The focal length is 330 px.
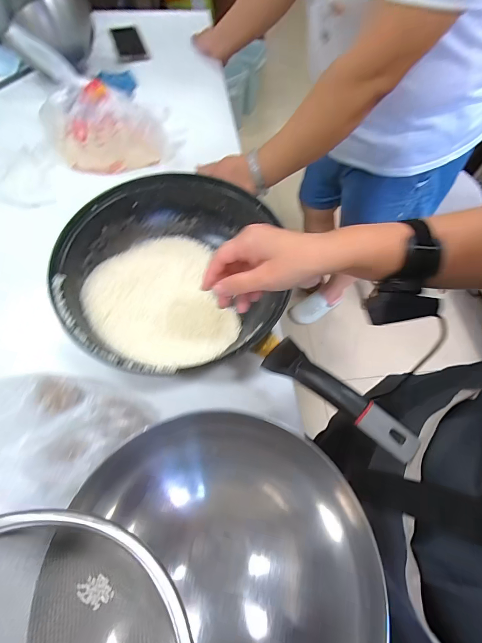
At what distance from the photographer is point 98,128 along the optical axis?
1.980ft

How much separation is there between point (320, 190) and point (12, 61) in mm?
888

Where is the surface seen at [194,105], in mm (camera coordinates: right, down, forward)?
(-134, -625, 937)

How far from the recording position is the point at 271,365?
0.393 metres

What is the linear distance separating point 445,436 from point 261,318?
0.249 meters

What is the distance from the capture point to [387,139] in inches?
26.46

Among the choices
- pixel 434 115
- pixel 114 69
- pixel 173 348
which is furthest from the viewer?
pixel 114 69

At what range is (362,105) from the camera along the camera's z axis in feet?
1.597

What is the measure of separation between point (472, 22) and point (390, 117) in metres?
0.166

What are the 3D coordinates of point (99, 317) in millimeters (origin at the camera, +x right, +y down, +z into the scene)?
(-200, -6, 459)

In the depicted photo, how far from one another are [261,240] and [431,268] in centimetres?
16.2

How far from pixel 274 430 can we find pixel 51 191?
61.0cm

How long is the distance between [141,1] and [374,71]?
223.1 cm

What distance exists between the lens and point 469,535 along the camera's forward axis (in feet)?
0.813

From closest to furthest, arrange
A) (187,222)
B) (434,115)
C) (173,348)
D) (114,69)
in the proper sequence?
(173,348) → (187,222) → (434,115) → (114,69)

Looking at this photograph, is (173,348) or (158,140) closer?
(173,348)

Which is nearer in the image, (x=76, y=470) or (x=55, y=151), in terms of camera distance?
(x=76, y=470)

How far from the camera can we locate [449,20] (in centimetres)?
41.5

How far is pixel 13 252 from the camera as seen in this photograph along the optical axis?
561 mm

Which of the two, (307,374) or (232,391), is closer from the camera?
(307,374)

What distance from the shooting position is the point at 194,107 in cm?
93.7

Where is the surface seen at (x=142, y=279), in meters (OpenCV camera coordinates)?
(-0.153, -0.065, 0.509)

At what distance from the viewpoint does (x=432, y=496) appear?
0.926 feet
